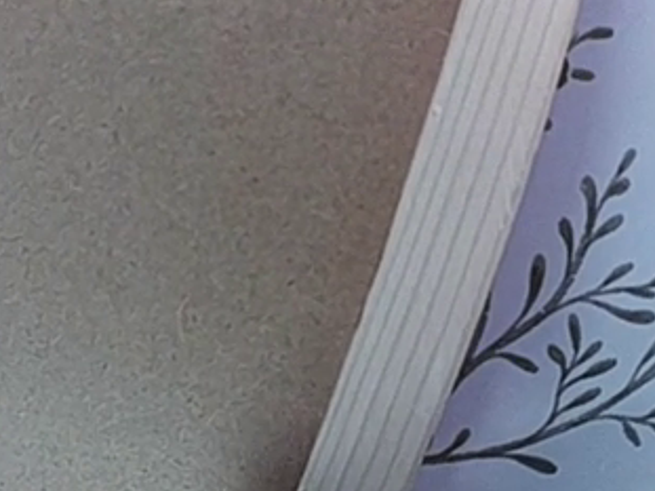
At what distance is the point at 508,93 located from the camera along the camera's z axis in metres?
0.091

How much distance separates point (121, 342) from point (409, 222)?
0.050 meters

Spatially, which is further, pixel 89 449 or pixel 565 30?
pixel 89 449

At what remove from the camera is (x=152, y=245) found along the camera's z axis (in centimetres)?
10.8

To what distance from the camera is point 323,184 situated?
0.101 meters

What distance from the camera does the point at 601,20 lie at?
99mm

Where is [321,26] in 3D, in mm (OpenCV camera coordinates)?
(-1, -31, 100)

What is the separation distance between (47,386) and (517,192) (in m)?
0.082

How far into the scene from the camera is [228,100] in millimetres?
104

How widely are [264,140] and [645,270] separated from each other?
6.0 centimetres

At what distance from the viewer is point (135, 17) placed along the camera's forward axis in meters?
0.107

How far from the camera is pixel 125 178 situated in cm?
10.8

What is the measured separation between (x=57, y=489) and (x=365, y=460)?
0.056 metres

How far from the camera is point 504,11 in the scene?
0.090 metres

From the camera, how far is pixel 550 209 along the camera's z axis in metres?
0.104

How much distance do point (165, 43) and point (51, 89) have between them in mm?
22

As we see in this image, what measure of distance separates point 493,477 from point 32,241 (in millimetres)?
84

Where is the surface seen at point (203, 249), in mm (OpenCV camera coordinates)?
(-19, 1, 106)

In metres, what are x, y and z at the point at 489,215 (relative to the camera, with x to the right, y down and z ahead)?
(0.022, -0.004, 0.094)
